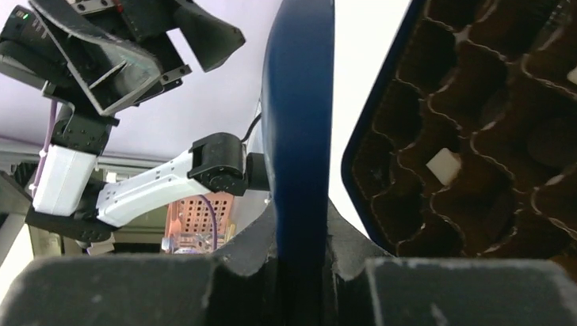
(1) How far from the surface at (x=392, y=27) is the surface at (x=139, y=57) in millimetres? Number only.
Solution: 234
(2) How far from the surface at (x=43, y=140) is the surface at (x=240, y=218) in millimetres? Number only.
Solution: 489
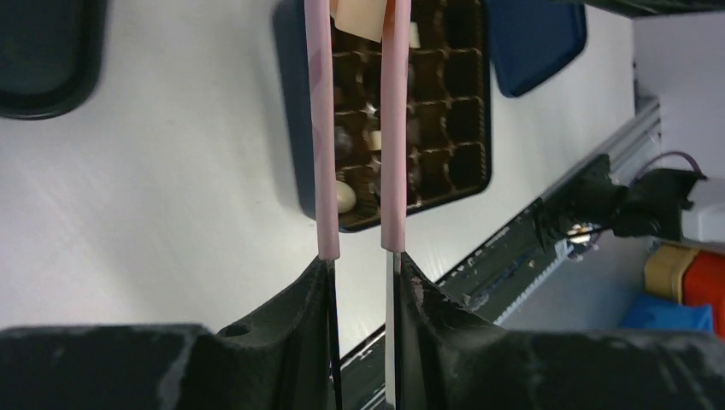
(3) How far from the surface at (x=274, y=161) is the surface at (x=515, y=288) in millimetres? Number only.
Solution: 390
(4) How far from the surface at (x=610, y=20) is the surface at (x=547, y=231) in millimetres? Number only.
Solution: 332
